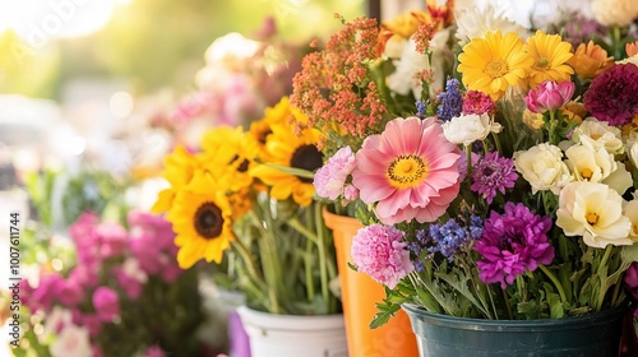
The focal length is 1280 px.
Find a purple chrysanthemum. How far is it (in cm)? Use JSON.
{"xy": [513, 245], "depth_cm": 116.0}
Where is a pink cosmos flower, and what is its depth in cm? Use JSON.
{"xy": [407, 171], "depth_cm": 119.5}
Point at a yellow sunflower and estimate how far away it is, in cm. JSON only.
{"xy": [292, 158], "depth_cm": 147.2}
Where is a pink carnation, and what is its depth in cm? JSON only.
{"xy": [382, 254], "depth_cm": 118.9}
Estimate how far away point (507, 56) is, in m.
1.22
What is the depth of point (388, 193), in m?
1.19
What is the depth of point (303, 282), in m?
1.55
